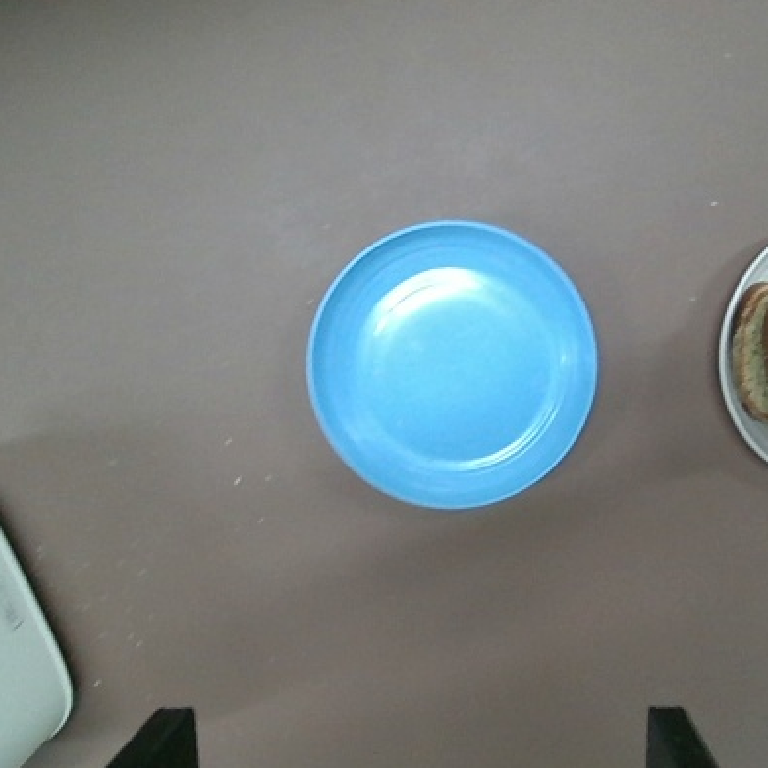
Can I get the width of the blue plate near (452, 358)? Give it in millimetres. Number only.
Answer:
198
